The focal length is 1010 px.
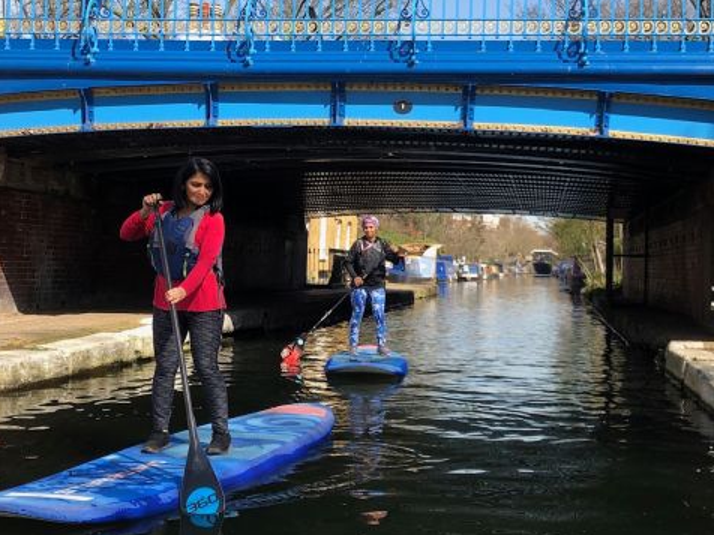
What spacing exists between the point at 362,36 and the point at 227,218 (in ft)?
48.1

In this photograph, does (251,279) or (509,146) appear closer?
(509,146)

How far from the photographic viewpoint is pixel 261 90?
14.9 m

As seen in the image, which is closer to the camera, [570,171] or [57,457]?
[57,457]

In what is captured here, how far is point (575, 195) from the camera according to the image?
99.9 ft

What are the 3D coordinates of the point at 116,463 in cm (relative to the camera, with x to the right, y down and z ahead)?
(-145, 118, 607)

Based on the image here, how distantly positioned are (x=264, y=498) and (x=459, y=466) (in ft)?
5.39

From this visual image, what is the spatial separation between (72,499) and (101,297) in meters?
16.4

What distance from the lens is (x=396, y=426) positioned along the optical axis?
28.7 ft

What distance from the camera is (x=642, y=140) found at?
47.1 feet

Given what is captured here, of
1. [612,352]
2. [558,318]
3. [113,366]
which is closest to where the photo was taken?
[113,366]

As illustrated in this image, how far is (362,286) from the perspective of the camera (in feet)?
44.2

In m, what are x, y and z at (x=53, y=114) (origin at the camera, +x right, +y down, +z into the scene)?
(-4.61, -2.32, 15.05)

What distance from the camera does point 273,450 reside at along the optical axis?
6778 millimetres

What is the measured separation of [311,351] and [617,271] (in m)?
46.8

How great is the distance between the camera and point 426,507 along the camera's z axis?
5819 millimetres

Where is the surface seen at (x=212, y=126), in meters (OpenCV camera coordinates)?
(-2.15, -2.09, 14.83)

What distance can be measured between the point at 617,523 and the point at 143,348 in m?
9.45

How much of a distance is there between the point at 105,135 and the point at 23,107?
4.44ft

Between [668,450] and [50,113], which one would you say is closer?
[668,450]

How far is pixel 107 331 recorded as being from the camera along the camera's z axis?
13868 mm

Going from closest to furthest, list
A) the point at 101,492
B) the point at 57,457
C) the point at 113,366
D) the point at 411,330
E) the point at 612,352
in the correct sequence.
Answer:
the point at 101,492 < the point at 57,457 < the point at 113,366 < the point at 612,352 < the point at 411,330

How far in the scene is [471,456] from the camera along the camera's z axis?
741cm
